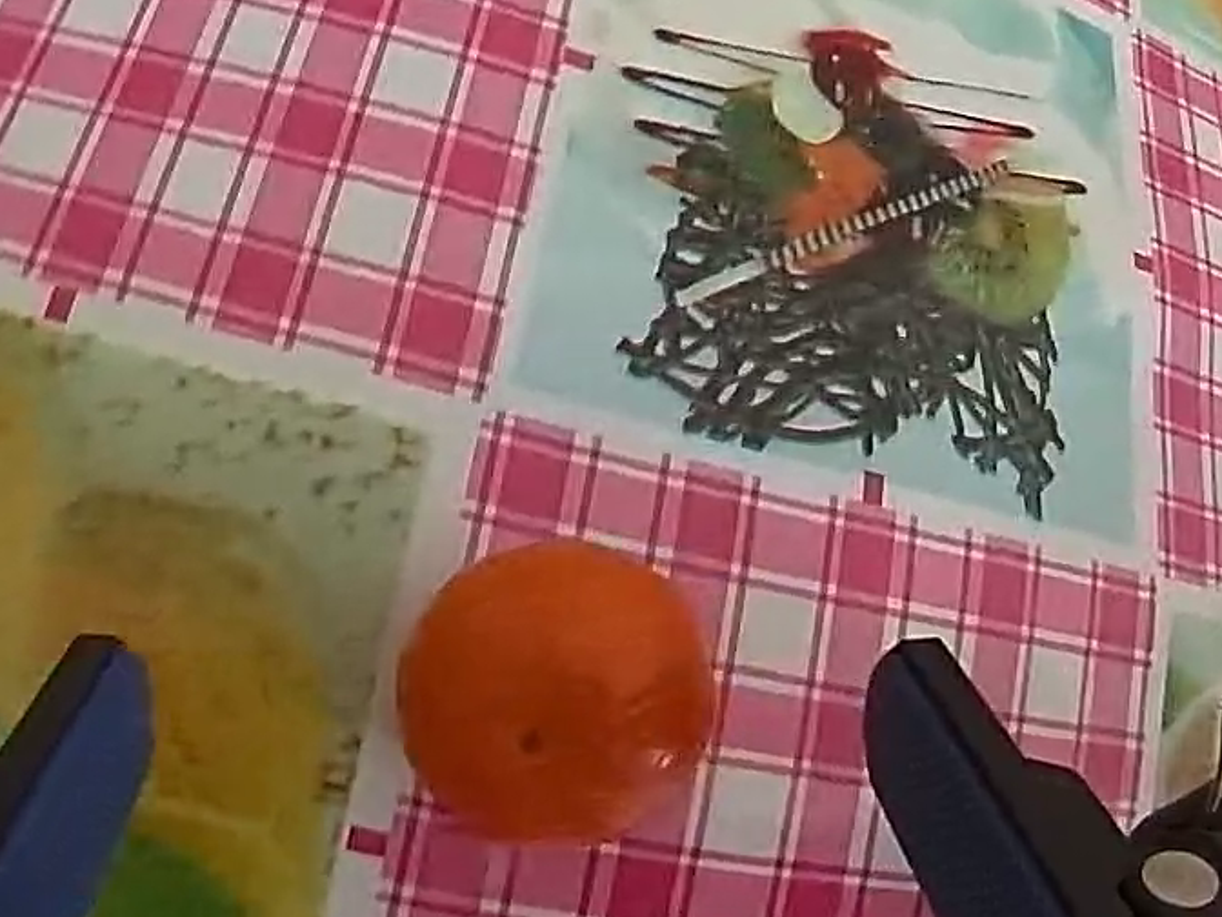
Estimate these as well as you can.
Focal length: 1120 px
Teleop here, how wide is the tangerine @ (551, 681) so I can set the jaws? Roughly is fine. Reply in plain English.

From the image, the width of the tangerine @ (551, 681) is estimated at 4 centimeters.

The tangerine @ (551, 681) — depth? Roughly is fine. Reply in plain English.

The camera sees the tangerine @ (551, 681) at a depth of 12 centimeters.

